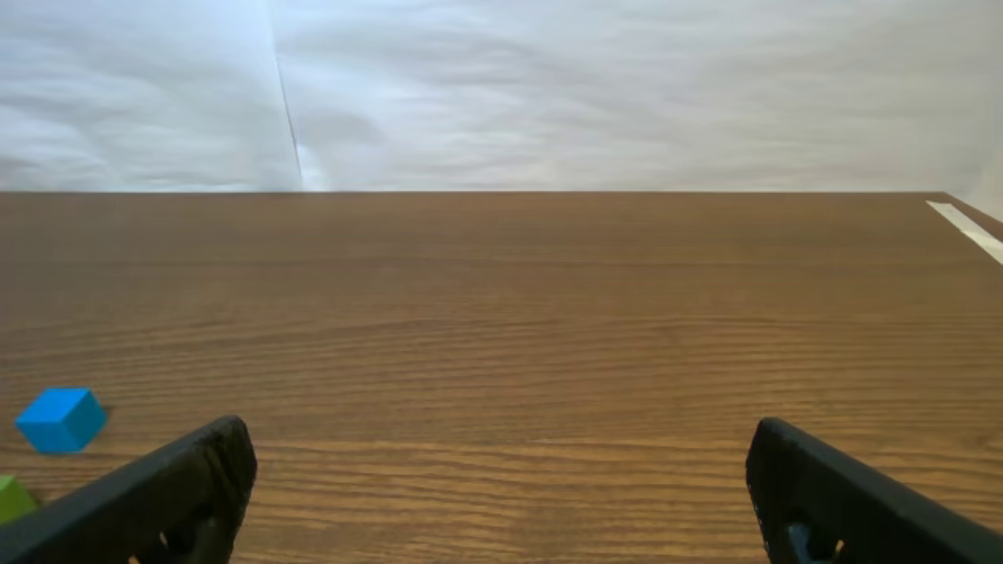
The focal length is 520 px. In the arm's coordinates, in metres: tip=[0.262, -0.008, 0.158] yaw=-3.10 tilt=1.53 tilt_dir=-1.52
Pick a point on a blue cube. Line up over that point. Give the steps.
Blue cube: pixel (63, 419)
Where the gripper would land: below the image
Error right in the image ~ -0.255 m
Error up in the image ~ 0.138 m
Image right, in the arm's axes = (cos(yaw), sin(yaw)) = (cos(-3.10), sin(-3.10)) = (-0.999, -0.042)
Image up, in the arm's axes = (-sin(yaw), cos(yaw)) = (0.042, -0.999)
Move = error right * image right + error up * image up = -0.255 * (-0.999, -0.042) + 0.138 * (0.042, -0.999) = (0.261, -0.127) m
Goal = tip + move = (0.262, -0.008) + (0.261, -0.127) = (0.523, -0.135) m
Length of the move = sqrt(0.261**2 + (-0.127)**2) = 0.290 m
Lined up already (within 0.02 m)? 0.290 >= 0.02, so no
